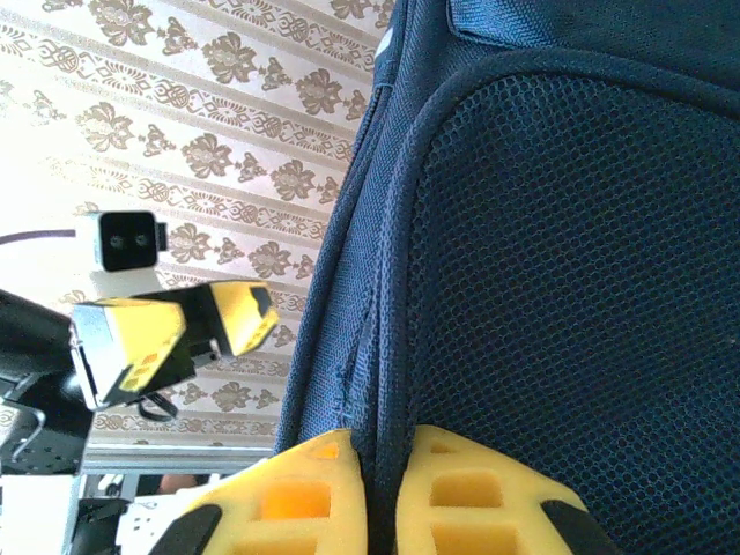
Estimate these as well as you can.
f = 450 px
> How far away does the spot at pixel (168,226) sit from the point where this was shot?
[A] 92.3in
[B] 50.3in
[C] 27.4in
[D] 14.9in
C
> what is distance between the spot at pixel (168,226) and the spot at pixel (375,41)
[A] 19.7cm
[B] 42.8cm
B
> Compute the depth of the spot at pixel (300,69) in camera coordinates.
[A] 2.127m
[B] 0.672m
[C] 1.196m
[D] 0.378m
B
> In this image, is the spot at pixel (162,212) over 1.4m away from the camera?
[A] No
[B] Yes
A
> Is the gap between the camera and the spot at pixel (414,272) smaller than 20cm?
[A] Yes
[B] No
A
